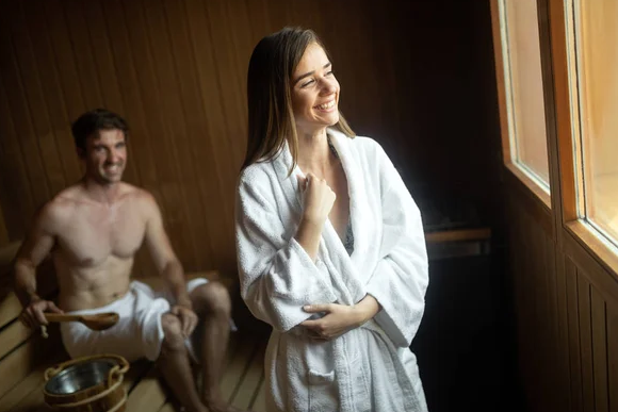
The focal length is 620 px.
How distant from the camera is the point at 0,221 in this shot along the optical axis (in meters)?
2.53

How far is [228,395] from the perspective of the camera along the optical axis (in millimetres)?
2134

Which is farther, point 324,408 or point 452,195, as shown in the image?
point 452,195

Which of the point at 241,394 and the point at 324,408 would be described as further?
the point at 241,394

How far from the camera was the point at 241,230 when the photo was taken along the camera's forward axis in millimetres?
1151

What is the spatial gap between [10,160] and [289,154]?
1.78 m

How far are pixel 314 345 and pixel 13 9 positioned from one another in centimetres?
191

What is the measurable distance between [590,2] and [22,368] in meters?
2.02

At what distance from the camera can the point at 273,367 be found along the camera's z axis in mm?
1227

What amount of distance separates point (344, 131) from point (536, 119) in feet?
2.34

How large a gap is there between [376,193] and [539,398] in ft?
3.28

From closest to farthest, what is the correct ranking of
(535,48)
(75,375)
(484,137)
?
(535,48) → (75,375) → (484,137)

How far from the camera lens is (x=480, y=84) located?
2251 millimetres

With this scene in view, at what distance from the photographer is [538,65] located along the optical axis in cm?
157

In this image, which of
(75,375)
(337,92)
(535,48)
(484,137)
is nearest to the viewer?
(337,92)

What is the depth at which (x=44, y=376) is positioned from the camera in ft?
6.56

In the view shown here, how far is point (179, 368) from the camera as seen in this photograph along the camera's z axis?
78.9 inches

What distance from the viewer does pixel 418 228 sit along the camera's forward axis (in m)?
1.24

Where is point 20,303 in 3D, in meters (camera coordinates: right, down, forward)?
(-0.96, 0.33, 2.07)

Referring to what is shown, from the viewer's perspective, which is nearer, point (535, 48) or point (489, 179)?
point (535, 48)

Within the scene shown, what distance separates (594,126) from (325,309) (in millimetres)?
631

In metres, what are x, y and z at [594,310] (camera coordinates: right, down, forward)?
(0.54, 0.20, 1.19)

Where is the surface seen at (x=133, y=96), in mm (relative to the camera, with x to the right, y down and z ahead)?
(-681, -426, 2422)
